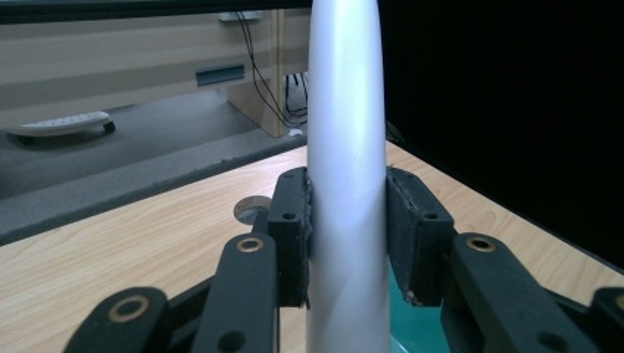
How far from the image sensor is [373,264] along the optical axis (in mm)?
91

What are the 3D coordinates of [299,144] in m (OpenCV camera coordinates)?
(-0.063, -0.158, 1.588)

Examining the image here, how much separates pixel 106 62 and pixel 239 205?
0.994 m

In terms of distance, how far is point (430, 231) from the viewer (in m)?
0.074

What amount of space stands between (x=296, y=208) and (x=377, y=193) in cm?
2.8

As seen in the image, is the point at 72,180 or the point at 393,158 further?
the point at 72,180

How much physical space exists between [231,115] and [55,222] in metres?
0.972

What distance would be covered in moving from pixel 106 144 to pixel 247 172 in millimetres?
1402

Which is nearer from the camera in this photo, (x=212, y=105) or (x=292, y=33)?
(x=292, y=33)

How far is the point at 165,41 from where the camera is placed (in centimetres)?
112.4

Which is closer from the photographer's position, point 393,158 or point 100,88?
point 393,158

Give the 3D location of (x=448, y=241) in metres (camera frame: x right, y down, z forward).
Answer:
(0.032, 0.015, 0.074)

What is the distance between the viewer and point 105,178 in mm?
1296

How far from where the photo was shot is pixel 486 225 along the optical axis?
35.9cm

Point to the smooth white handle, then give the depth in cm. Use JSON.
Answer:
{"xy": [346, 184], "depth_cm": 9.2}

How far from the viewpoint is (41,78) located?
0.967 meters

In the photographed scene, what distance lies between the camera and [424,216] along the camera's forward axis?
0.248 ft

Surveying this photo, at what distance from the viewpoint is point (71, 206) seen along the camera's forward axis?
116.0 cm
